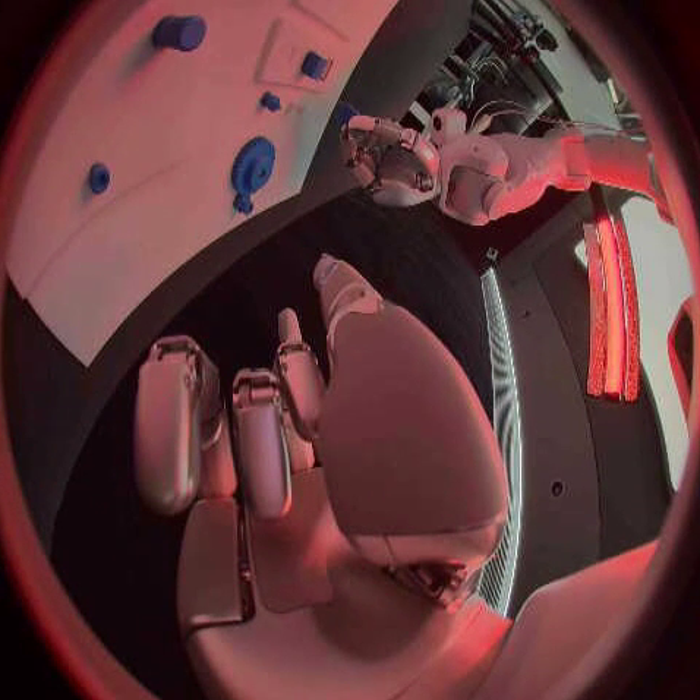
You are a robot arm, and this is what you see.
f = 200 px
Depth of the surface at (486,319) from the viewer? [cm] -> 166.7 cm
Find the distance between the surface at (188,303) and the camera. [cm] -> 23.7 cm
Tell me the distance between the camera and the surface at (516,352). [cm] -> 123.7 cm
